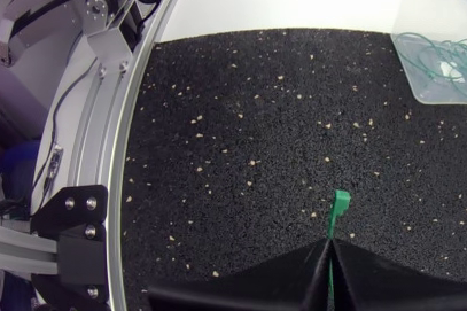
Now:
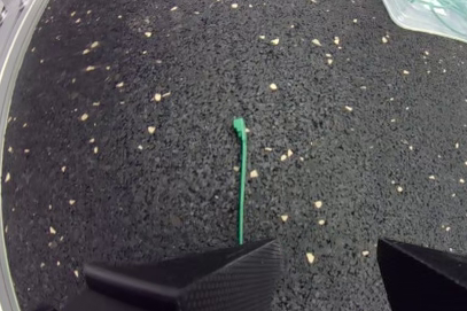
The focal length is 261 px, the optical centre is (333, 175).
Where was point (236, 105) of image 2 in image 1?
[304, 171]
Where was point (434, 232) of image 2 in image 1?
[434, 259]
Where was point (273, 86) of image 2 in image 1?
[327, 159]
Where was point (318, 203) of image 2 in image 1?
[352, 235]
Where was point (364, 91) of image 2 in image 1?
[388, 160]
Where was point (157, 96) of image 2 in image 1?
[252, 162]
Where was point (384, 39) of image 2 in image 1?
[407, 116]
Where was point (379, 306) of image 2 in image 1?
hidden
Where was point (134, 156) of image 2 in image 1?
[238, 199]
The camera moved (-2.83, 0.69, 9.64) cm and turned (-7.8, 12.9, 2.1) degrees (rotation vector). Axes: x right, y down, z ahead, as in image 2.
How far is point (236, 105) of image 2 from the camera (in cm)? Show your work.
Same point in image 1: (304, 171)
Lens distortion: too large to triangulate
Depth ≈ 15.0 cm
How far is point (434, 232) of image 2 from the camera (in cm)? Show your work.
Same point in image 1: (434, 259)
Lens distortion: too large to triangulate
Depth ≈ 18.9 cm
